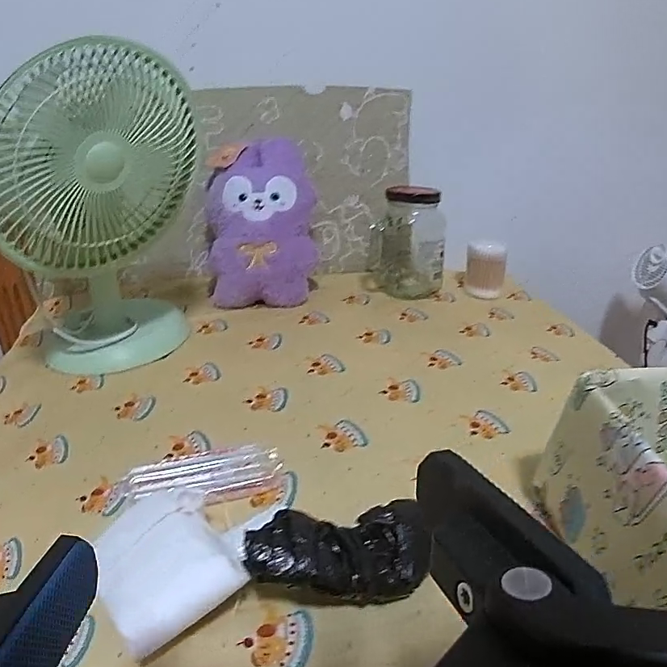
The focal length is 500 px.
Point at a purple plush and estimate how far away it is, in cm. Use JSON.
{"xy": [260, 199], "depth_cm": 57.2}
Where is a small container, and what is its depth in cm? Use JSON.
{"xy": [408, 240], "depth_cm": 59.5}
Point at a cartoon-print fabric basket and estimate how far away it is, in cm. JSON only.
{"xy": [606, 484], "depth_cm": 21.9}
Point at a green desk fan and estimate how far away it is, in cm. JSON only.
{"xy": [85, 141], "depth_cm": 33.5}
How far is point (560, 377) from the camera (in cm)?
44.9
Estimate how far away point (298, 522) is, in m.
0.238
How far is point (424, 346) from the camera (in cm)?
51.2
